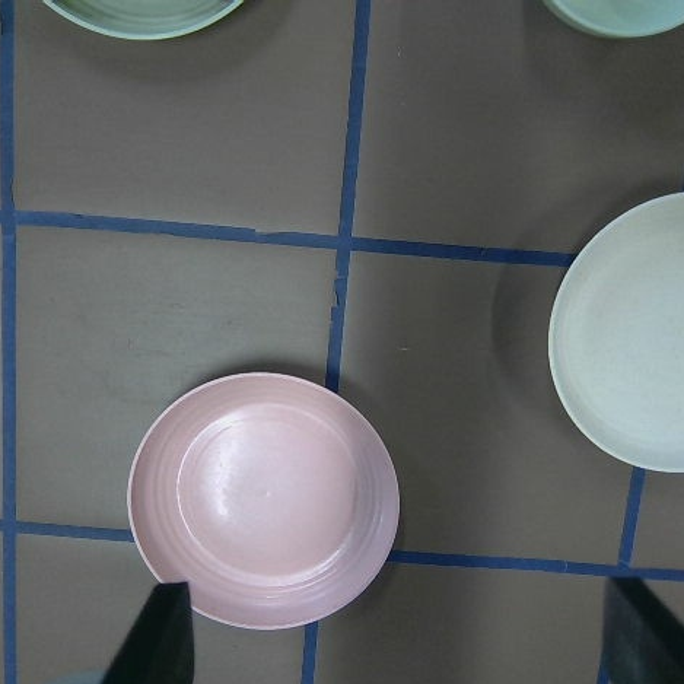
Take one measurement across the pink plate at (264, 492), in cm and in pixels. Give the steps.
Actual size ≈ 20.0 cm
Edges: (161, 417), (367, 583)
Size in the image = √((367 − 161)² + (583 − 417)²) = 265 px
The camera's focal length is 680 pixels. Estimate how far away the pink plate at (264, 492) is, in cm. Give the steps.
Depth = focal length × actual size ÷ size in the image = 680 × 20.0 ÷ 265 = 51.3 cm
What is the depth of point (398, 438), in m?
0.52
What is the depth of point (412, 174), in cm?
48.0
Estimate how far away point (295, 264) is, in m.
0.49
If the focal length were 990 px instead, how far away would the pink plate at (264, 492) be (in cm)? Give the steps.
Depth = focal length × actual size ÷ size in the image = 990 × 20.0 ÷ 265 = 74.7 cm
